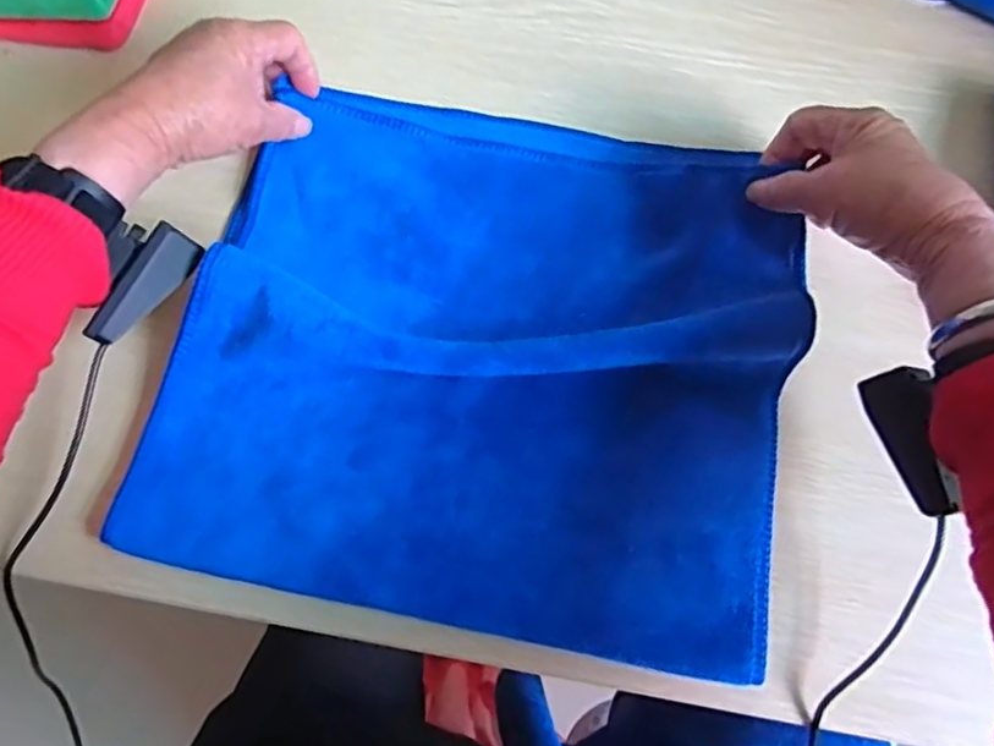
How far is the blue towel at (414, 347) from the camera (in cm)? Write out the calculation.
Edge pixels: (184, 311), (778, 432)
Actual size ≈ 32.9 cm
Apparent size = √((778 - 184)² + (432 - 311)²) = 606 px
Focal length ≈ 700 px
Distance = focal length × actual size / apparent size = 700 × 32.9 / 606 = 38.0 cm
